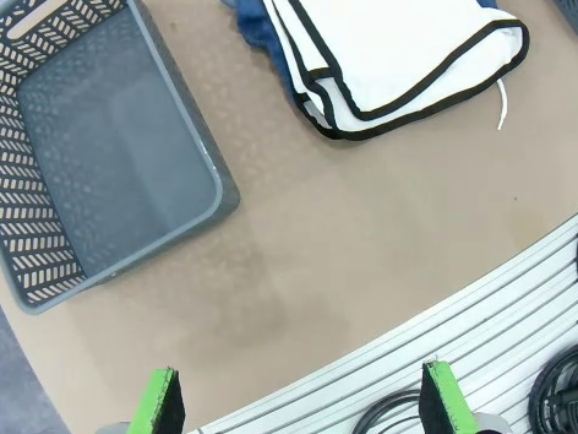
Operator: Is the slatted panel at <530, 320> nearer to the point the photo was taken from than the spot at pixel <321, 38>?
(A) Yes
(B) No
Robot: B
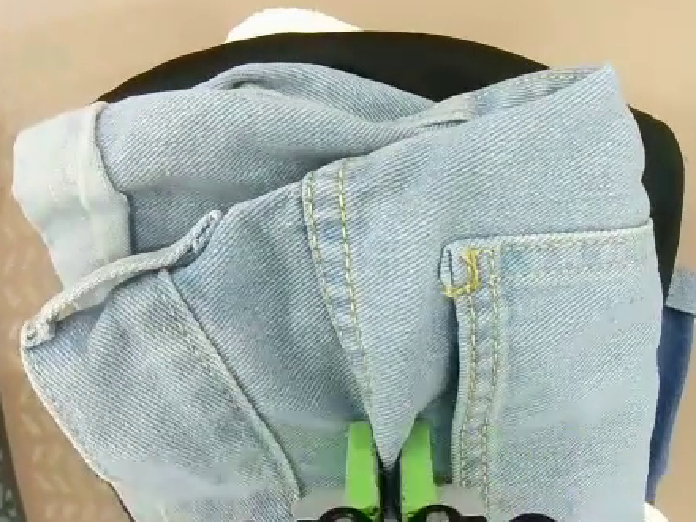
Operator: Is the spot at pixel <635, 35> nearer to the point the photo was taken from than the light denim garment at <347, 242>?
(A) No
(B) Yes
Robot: A
